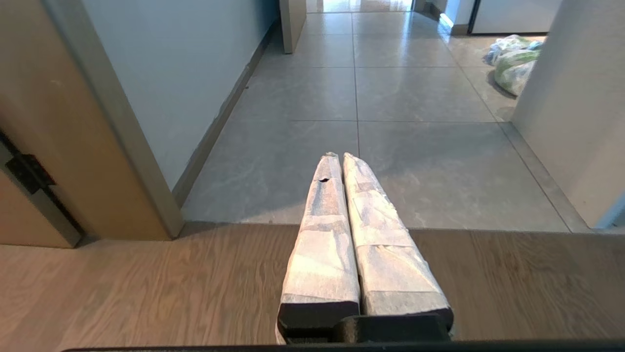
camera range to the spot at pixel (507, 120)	1.39 m.
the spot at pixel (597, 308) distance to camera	0.76 m.
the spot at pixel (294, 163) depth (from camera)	1.21 m.
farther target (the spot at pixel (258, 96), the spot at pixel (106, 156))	The spot at pixel (258, 96).
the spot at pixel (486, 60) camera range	1.89 m.
